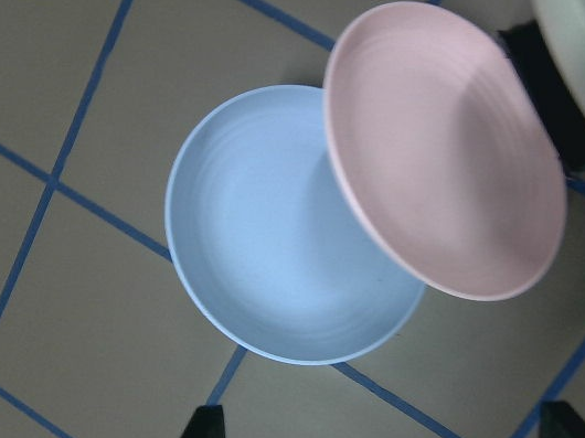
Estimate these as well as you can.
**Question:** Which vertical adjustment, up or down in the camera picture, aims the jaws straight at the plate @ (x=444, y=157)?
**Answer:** Up.

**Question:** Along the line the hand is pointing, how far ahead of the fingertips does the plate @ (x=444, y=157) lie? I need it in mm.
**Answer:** ~196 millimetres.

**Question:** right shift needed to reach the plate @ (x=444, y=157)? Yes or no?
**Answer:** Yes.

